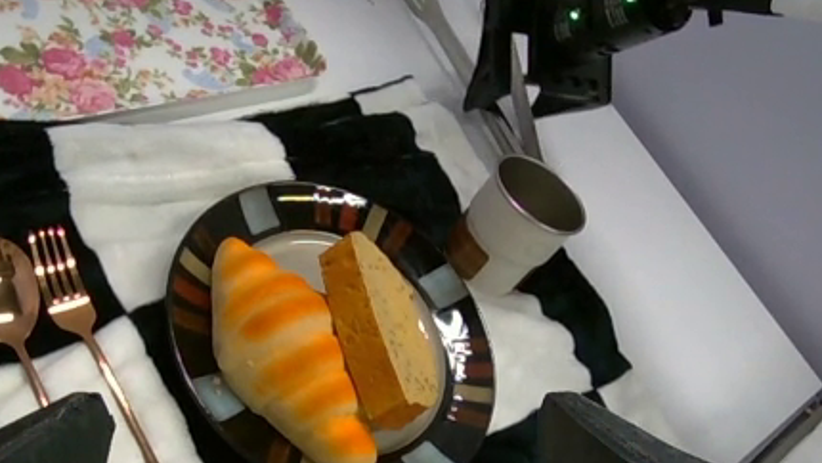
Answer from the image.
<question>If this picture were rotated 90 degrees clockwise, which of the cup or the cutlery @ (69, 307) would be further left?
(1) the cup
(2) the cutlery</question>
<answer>(2) the cutlery</answer>
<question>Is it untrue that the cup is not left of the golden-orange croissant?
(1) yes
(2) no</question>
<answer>(2) no</answer>
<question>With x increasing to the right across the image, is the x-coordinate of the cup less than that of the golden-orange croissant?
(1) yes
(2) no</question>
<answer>(2) no</answer>
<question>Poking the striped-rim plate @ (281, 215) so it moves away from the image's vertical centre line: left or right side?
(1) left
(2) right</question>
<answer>(2) right</answer>
